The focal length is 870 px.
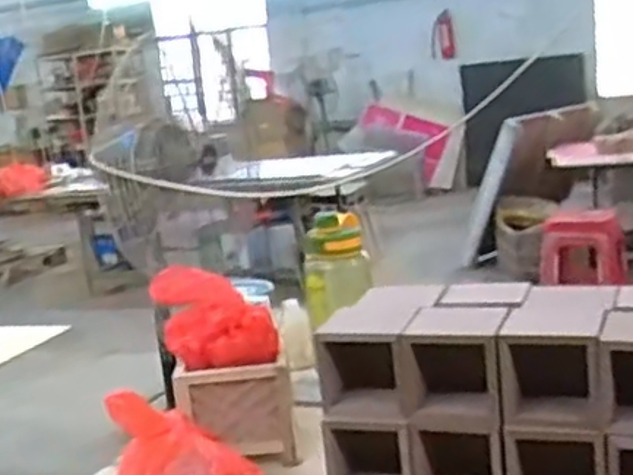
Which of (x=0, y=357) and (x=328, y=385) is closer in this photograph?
(x=328, y=385)

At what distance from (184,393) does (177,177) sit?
802 millimetres

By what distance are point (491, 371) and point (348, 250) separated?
784mm

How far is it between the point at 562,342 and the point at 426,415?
0.353 feet

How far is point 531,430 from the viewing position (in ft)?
1.790

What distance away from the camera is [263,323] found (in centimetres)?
107.5

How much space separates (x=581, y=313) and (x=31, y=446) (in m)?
2.471

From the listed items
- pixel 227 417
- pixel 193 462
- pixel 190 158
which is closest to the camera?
pixel 193 462

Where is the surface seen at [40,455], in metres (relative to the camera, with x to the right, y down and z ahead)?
(-0.870, 0.686, 2.714)

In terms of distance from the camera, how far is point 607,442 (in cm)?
52.5

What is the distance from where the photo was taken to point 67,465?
2.725 m

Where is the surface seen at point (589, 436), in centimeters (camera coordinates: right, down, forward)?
(16.8, 12.2, 53.0)

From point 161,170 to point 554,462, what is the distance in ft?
4.254

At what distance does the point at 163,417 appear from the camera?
0.993 m

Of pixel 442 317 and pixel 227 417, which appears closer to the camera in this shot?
pixel 442 317

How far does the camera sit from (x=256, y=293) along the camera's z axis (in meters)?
1.226

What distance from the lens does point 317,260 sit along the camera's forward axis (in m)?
1.311

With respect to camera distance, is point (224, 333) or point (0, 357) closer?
point (224, 333)

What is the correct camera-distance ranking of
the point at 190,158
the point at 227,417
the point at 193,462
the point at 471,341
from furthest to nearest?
the point at 190,158, the point at 227,417, the point at 193,462, the point at 471,341

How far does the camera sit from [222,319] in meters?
1.078

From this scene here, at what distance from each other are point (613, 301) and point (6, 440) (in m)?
2.483

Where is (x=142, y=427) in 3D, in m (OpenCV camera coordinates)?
(-0.198, 0.217, 0.983)

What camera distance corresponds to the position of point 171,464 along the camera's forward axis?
0.961 meters
